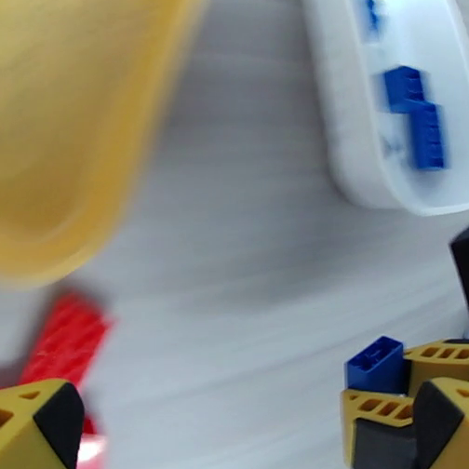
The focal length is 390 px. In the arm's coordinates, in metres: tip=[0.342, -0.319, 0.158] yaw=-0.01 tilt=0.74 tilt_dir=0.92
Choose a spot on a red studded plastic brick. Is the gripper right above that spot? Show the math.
Red studded plastic brick: pixel (77, 328)
Going straight down, the gripper lands at: (118, 326)
Error right in the image ≈ -0.027 m
Error up in the image ≈ 0.002 m
Image right, in the arm's axes = (cos(yaw), sin(yaw)) = (cos(-0.01), sin(-0.01)) = (1.000, -0.010)
Image up, in the arm's axes = (-sin(yaw), cos(yaw)) = (0.010, 1.000)
Move = error right × image right + error up × image up = -0.027 × (1.000, -0.010) + 0.002 × (0.010, 1.000) = (-0.027, 0.002) m
Goal = tip + move = (0.342, -0.319) + (-0.027, 0.002) = (0.315, -0.317) m
Length of the move = √((-0.027)² + 0.002²) = 0.027 m
Lined up (within 0.02 m)? 0.027 ≥ 0.02, so no
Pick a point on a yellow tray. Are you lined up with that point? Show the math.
Yellow tray: pixel (12, 73)
Going straight down, the gripper lands at: (118, 326)
Error right in the image ≈ -0.077 m
Error up in the image ≈ 0.144 m
Image right, in the arm's axes = (cos(yaw), sin(yaw)) = (cos(-0.01), sin(-0.01)) = (1.000, -0.010)
Image up, in the arm's axes = (-sin(yaw), cos(yaw)) = (0.010, 1.000)
Move = error right × image right + error up × image up = -0.077 × (1.000, -0.010) + 0.144 × (0.010, 1.000) = (-0.076, 0.145) m
Goal = tip + move = (0.342, -0.319) + (-0.076, 0.145) = (0.266, -0.174) m
Length of the move = √((-0.076)² + 0.145²) = 0.164 m
Lined up (within 0.02 m)? 0.164 ≥ 0.02, so no
